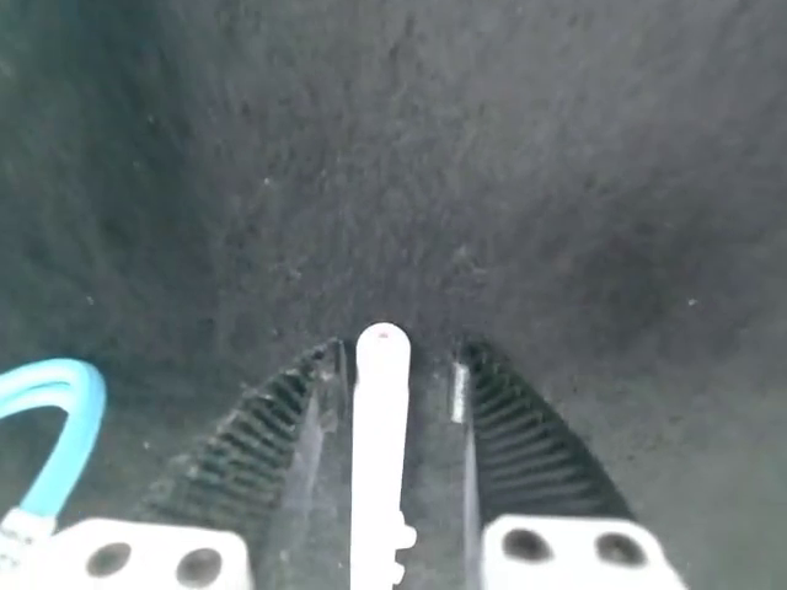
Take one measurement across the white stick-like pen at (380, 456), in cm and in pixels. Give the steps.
Physical size ≈ 1.3 cm
Edge pixels: (352, 456), (403, 456)
Apparent size = 403 - 352 = 51 px
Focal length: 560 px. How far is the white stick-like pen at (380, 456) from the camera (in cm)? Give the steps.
Depth = focal length × physical size / apparent size = 560 × 1.3 / 51 = 14.3 cm
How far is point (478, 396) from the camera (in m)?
0.107
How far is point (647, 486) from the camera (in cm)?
14.6
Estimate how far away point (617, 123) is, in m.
0.102
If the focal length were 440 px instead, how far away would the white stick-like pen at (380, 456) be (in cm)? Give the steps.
Depth = focal length × physical size / apparent size = 440 × 1.3 / 51 = 11.2 cm
